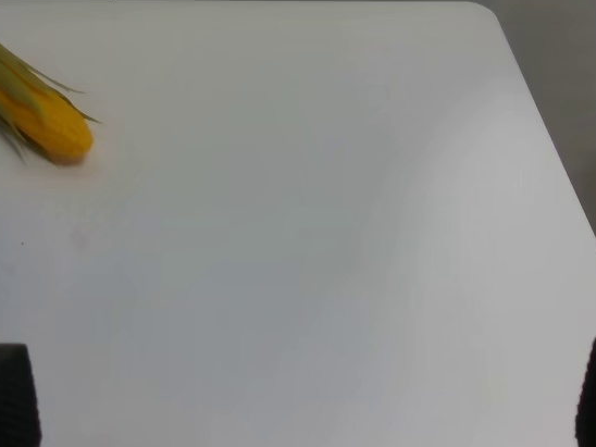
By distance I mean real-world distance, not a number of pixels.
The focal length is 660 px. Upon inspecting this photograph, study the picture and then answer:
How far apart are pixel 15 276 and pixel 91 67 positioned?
0.759ft

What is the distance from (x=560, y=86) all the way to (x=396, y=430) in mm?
614

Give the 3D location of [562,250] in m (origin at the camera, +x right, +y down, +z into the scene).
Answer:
(0.199, 0.020, 0.499)

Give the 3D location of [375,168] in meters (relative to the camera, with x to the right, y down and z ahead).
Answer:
(0.064, -0.046, 0.545)

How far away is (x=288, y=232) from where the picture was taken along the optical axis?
49.6 cm

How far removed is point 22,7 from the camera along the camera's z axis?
2.158ft

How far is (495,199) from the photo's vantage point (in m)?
0.529

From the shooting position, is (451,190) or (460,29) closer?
(451,190)

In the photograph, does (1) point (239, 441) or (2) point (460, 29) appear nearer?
(1) point (239, 441)

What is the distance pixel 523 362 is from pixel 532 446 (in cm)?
5.6

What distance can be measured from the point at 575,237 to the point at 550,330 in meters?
0.092

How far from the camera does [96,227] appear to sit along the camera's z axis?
48.8cm

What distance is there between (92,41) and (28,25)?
0.217 feet

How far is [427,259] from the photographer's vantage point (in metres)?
0.487

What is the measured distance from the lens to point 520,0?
730mm

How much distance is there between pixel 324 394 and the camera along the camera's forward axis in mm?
414

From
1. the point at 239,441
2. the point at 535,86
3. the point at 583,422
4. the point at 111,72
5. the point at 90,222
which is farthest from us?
the point at 535,86

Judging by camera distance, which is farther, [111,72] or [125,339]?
[111,72]

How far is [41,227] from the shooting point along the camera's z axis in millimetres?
485

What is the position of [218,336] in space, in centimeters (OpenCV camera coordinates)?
(-5.3, 7.4, 43.6)

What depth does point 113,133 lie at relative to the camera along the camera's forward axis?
55.4 cm

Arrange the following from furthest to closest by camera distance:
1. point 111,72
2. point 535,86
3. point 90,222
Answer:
point 535,86 → point 111,72 → point 90,222

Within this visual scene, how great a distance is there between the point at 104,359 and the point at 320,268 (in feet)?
0.518
